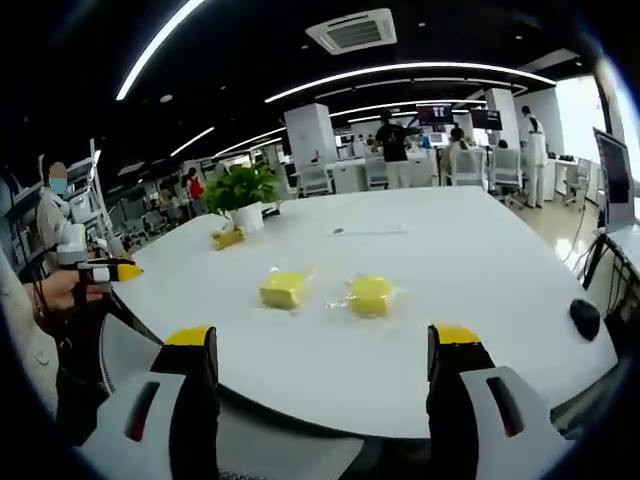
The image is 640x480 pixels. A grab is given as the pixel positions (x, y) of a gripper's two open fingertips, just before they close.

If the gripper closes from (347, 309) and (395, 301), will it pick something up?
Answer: Yes

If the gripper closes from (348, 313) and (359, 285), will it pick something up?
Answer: Yes

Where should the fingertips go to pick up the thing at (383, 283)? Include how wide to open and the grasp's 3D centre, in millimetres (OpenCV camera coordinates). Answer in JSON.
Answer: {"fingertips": [[347, 304], [394, 298]], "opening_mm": 90, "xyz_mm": [92, 121, 374]}

